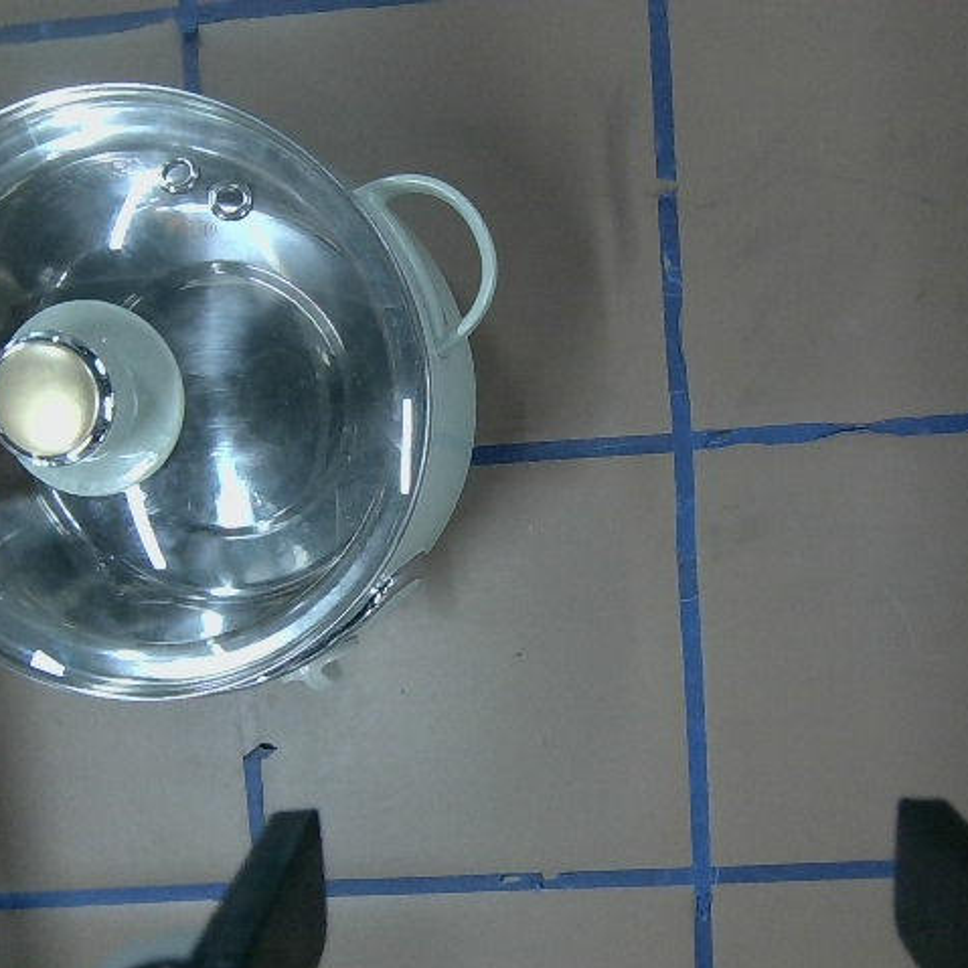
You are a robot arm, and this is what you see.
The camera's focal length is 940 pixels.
Question for the scene: gripper goes 100 mm ahead in its facing direction — is the pot at (63, 397) still beyond it?
Yes.
Does pointing the jaws straight at the pot at (63, 397) require an upward or a downward shift in the gripper camera image?
up
Relative to my fingertips, how far to the side is the pot at (63, 397)? [millimetres]
left 164
